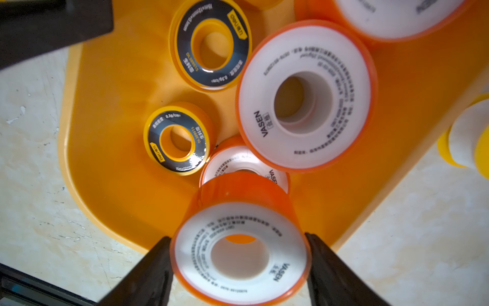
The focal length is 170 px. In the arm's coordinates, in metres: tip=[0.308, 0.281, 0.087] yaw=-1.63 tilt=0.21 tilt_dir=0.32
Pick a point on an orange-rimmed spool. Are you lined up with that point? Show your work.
Orange-rimmed spool: pixel (257, 272)
Where the gripper would land: (240, 246)
Gap right in the picture ≈ 0.009 m
Gap up in the picture ≈ -0.002 m
Picture right, in the arm's axes = (cos(yaw), sin(yaw)) = (cos(-1.63), sin(-1.63)) = (-0.059, -0.998)
Picture up, in the arm's axes = (-sin(yaw), cos(yaw)) = (0.998, -0.059)
Move = gap right · picture right + gap up · picture up = 0.009 · (-0.059, -0.998) + (-0.002) · (0.998, -0.059) = (-0.003, -0.009) m
Target = tip + move = (0.308, 0.281) + (-0.003, -0.009) = (0.305, 0.272) m
Length of the move = √((-0.003)² + (-0.009)²) = 0.009 m
Lined up (within 0.02 m)? 0.009 < 0.02, so yes
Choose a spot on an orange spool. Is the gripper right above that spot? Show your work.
Orange spool: pixel (384, 21)
Where the gripper would land: (240, 246)
Gap right in the picture ≈ 0.066 m
Gap up in the picture ≈ 0.107 m
Picture right, in the arm's axes = (cos(yaw), sin(yaw)) = (cos(-1.63), sin(-1.63)) = (-0.059, -0.998)
Picture up, in the arm's axes = (-sin(yaw), cos(yaw)) = (0.998, -0.059)
Move = gap right · picture right + gap up · picture up = 0.066 · (-0.059, -0.998) + 0.107 · (0.998, -0.059) = (0.103, -0.072) m
Target = tip + move = (0.308, 0.281) + (0.103, -0.072) = (0.411, 0.209) m
Length of the move = √(0.103² + (-0.072)²) = 0.126 m
Lined up (within 0.02 m)? 0.126 ≥ 0.02, so no
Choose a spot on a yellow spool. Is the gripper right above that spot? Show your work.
Yellow spool: pixel (180, 120)
Where the gripper would land: (240, 246)
Gap right in the picture ≈ -0.051 m
Gap up in the picture ≈ 0.058 m
Picture right, in the arm's axes = (cos(yaw), sin(yaw)) = (cos(-1.63), sin(-1.63)) = (-0.059, -0.998)
Picture up, in the arm's axes = (-sin(yaw), cos(yaw)) = (0.998, -0.059)
Move = gap right · picture right + gap up · picture up = -0.051 · (-0.059, -0.998) + 0.058 · (0.998, -0.059) = (0.061, 0.047) m
Target = tip + move = (0.308, 0.281) + (0.061, 0.047) = (0.369, 0.328) m
Length of the move = √(0.061² + 0.047²) = 0.077 m
Lined up (within 0.02 m)? 0.077 ≥ 0.02, so no
